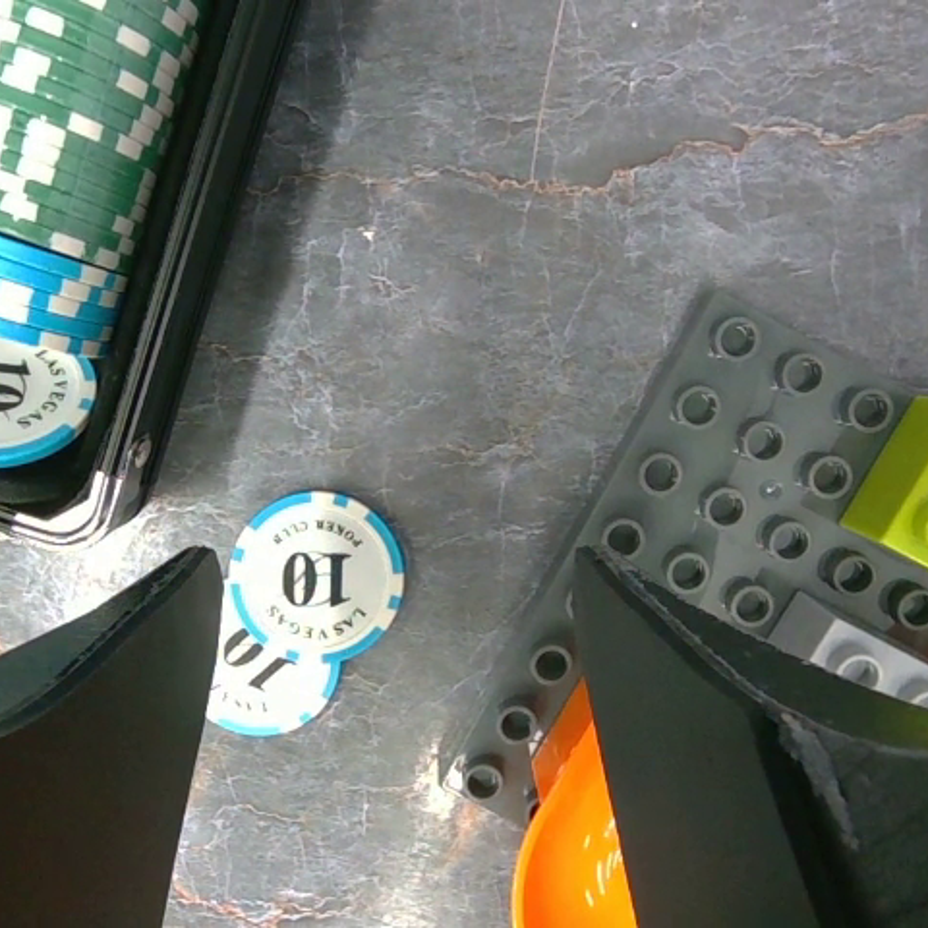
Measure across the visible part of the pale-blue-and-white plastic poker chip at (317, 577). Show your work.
Physical span ≈ 3.8 cm
Edges: (317, 492), (317, 658)
Apparent span = 658 - 492 = 166 px
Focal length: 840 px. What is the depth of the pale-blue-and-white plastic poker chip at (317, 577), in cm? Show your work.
Depth = focal length · physical span / apparent span = 840 · 3.8 / 166 = 19.2 cm
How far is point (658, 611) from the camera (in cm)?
10.8
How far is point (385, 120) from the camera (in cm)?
18.1
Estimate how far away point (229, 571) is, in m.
0.197
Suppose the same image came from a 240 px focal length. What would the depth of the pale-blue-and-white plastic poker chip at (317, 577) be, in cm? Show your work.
Depth = focal length · physical span / apparent span = 240 · 3.8 / 166 = 5.5 cm
